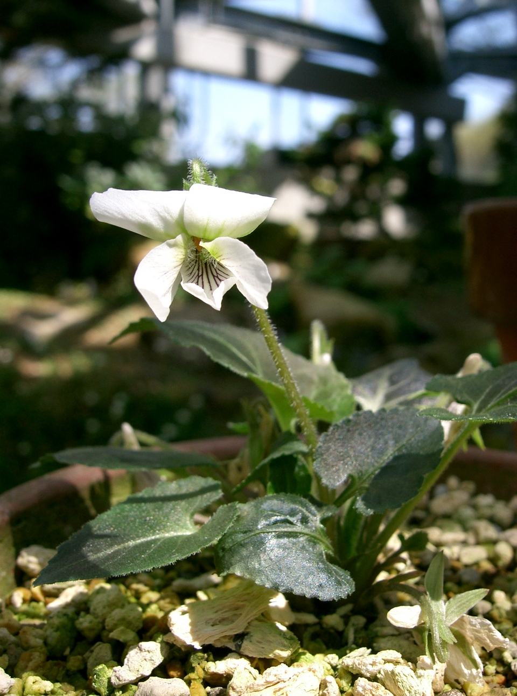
Estimate the white violet flower near x=191, y=242's real width, not how big it looks in the image. Use mm. Roughly is fine. Don't use digits.
Twenty millimetres
Compute the depth of the rock near x=218, y=614 in camera coordinates. Use mm. Roughly is fine. Don't use digits.
One hundred seven millimetres
Give me the range from the camera to the fuzzy leaf near x=262, y=367. Use mm. Roughly is fine. Don't use digits.
One hundred twenty-five millimetres
Can you tell how far the green leaf near x=142, y=533 is from the camera? Use mm. Roughly is fine. Don't use digits.
One hundred six millimetres
